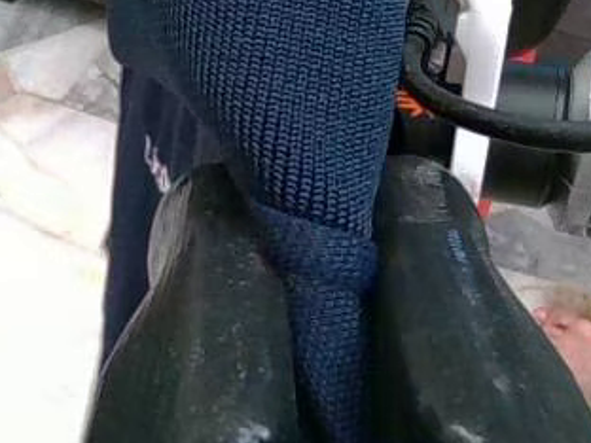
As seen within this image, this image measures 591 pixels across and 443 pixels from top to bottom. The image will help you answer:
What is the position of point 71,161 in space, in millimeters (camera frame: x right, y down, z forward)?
(-333, -88, 1114)

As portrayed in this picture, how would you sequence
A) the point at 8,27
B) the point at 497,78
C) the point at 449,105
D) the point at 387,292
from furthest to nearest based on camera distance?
the point at 8,27 > the point at 497,78 > the point at 449,105 > the point at 387,292

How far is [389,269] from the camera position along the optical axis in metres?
0.071

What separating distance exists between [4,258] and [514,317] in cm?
102.1

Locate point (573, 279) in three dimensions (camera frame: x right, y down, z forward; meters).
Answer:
(0.417, 0.084, 1.186)

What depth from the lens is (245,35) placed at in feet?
0.238

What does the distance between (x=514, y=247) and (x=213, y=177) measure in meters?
1.185

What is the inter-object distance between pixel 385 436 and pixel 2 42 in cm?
130.8

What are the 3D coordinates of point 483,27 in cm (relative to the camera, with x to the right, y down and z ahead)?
(5.6, -5.8, 22.4)

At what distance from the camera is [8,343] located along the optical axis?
0.939 m

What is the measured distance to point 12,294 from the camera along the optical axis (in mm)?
976

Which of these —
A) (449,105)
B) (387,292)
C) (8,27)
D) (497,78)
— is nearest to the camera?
(387,292)

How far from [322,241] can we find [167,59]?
0.026 meters

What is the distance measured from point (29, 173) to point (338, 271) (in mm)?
1094

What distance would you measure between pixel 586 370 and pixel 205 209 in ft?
3.266

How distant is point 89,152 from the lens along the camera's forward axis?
3.719ft

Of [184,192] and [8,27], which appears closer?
[184,192]

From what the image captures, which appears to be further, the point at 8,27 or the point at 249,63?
the point at 8,27

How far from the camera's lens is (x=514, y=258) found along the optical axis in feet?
3.932

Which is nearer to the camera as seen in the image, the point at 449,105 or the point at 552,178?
the point at 449,105

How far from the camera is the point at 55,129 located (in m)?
1.145

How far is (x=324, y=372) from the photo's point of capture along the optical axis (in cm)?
6.8

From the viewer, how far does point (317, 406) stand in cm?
6.8
